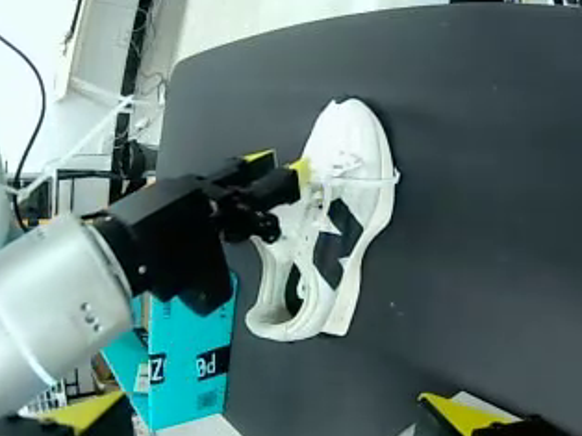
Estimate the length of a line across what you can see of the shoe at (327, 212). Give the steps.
Actual span ≈ 27.6 cm
Edge pixels: (279, 340), (368, 108)
Span in the image = √((368 - 279)² + (340 - 108)²) = 248 px
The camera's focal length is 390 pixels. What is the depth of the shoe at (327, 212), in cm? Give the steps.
Depth = focal length · actual span / span in the image = 390 · 27.6 / 248 = 43.4 cm
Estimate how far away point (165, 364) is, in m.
0.61
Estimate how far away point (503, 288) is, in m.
0.32
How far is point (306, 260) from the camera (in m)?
0.42
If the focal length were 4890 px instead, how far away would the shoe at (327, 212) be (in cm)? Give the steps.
Depth = focal length · actual span / span in the image = 4890 · 27.6 / 248 = 544.2 cm
